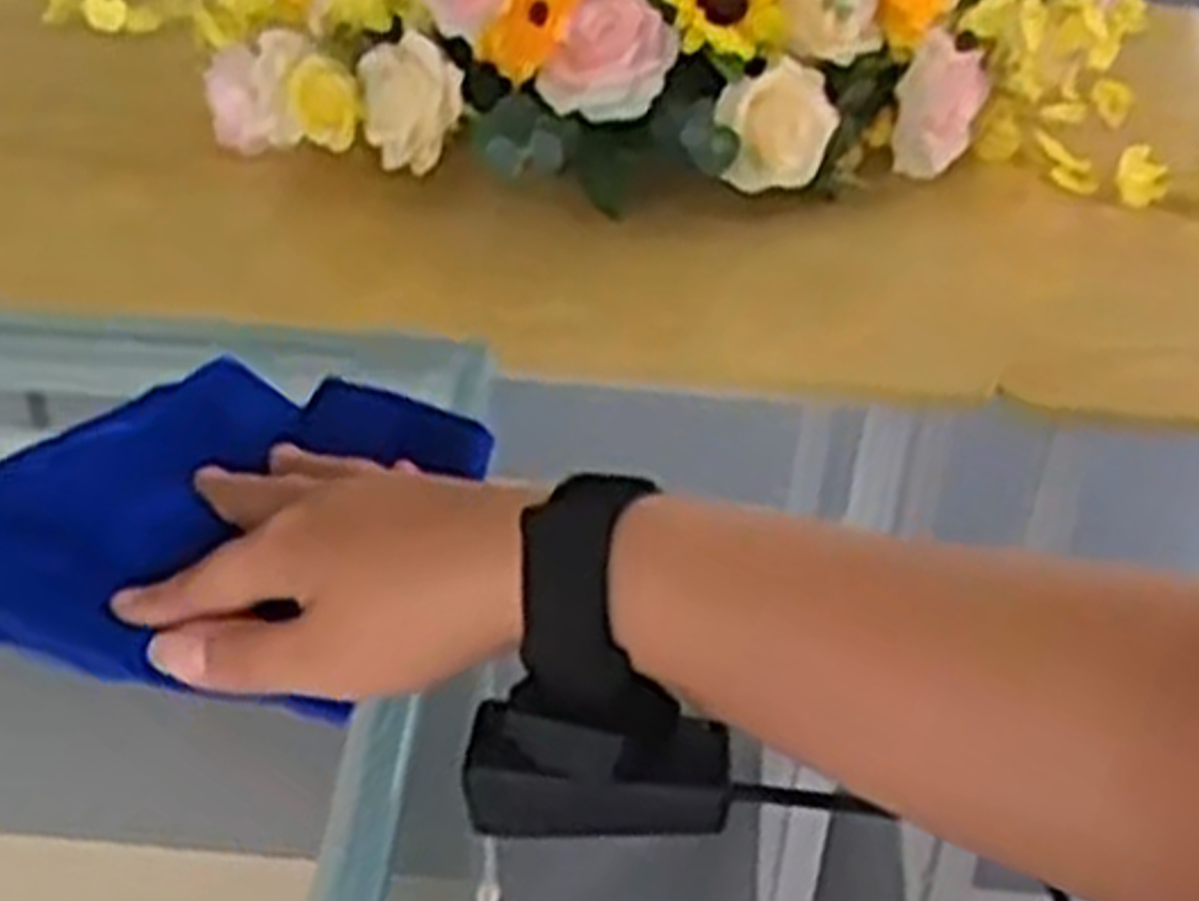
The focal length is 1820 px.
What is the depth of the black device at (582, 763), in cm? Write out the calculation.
Edges: (462, 763), (729, 763)
Physical span ≈ 7.1 cm
Span in the image = 729 - 462 = 267 px
Distance = focal length × physical span / span in the image = 1820 × 7.1 / 267 = 48.4 cm
